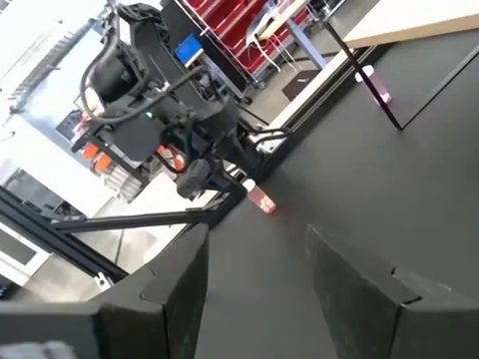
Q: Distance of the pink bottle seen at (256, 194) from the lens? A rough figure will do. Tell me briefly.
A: 51 cm, roughly.
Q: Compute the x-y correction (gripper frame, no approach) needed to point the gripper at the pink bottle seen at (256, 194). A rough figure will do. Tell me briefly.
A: Move 4 cm to the right and 15 cm down.
